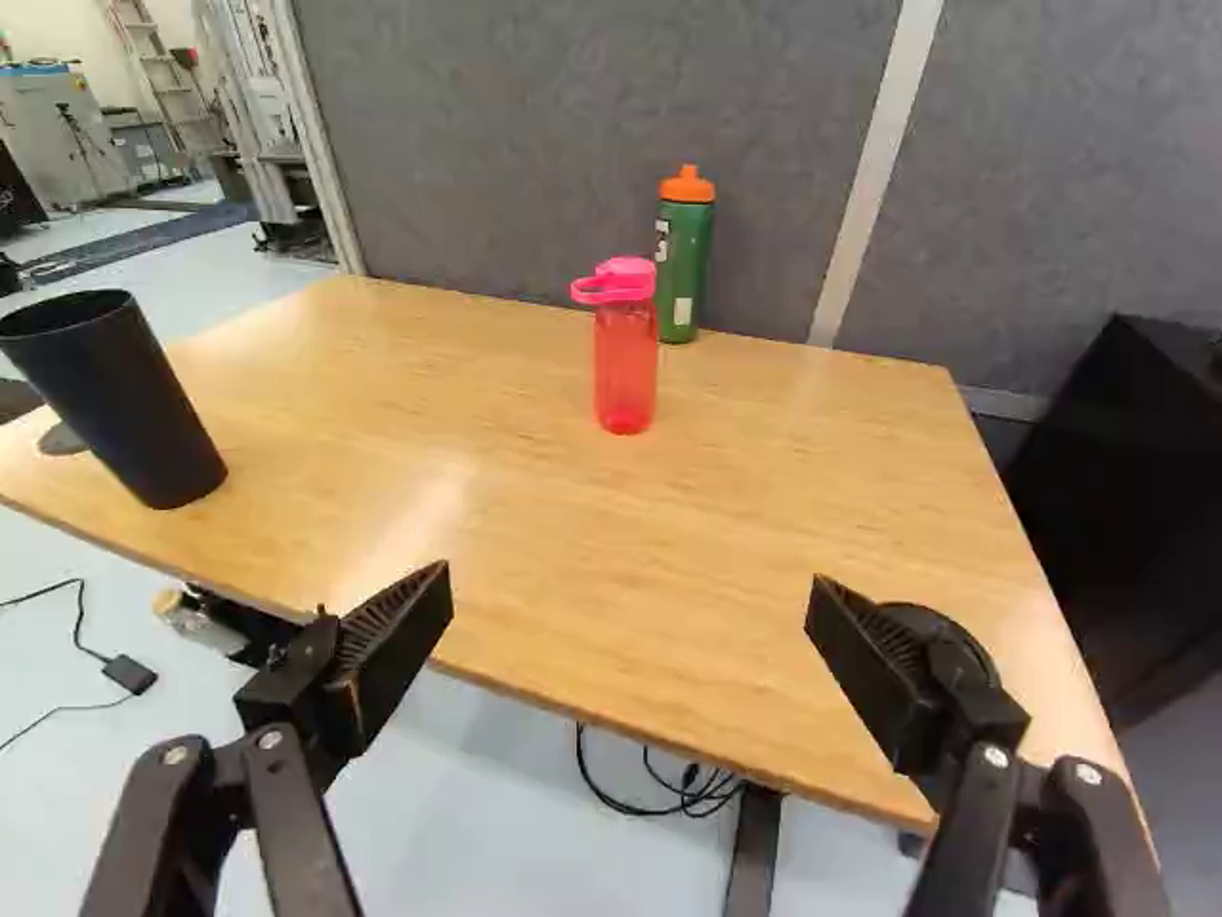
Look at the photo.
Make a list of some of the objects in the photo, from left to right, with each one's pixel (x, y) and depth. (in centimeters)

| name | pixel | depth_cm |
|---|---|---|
| black power adapter | [132, 675] | 95.7 |
| ladder | [191, 127] | 525.7 |
| pink water bottle | [619, 293] | 41.3 |
| green bottle | [684, 214] | 57.6 |

